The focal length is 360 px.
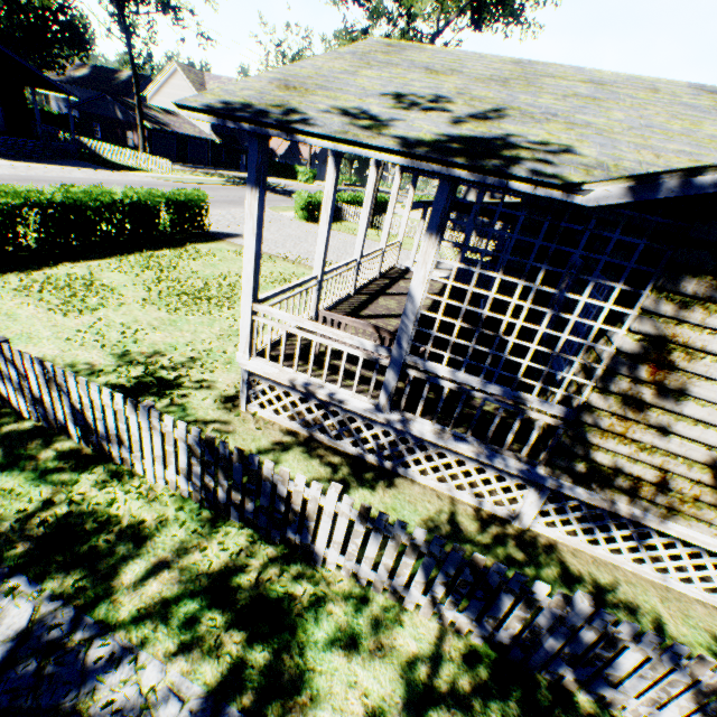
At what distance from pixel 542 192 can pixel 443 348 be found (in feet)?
16.9

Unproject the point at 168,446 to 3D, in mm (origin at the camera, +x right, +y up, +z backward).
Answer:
(-2338, -1083, -4414)

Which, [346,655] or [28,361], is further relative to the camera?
[28,361]

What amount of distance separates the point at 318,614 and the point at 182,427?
101 inches

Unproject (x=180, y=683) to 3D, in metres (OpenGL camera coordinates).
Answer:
(-1.57, -2.88, -3.18)

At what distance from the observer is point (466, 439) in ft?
17.2

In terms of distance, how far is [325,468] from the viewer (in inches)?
225

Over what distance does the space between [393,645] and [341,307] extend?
711cm

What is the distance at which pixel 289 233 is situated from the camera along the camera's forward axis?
69.8 feet

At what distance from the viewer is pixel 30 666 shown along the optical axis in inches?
122

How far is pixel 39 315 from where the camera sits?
8.00m

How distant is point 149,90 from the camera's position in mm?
48594

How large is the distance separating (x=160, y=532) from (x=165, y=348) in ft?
15.0

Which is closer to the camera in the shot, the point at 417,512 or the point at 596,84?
the point at 417,512

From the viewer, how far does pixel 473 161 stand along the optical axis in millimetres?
3422

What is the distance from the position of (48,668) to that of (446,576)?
364 centimetres

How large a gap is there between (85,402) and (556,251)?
979 cm

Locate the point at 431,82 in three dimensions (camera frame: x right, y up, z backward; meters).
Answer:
(1.13, 4.24, -5.51)

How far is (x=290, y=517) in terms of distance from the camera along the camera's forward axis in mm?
4137

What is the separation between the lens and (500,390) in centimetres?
479

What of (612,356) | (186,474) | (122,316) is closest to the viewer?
(612,356)

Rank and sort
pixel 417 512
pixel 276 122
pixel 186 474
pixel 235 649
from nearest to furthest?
pixel 235 649 < pixel 276 122 < pixel 186 474 < pixel 417 512

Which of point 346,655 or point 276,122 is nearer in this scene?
point 346,655
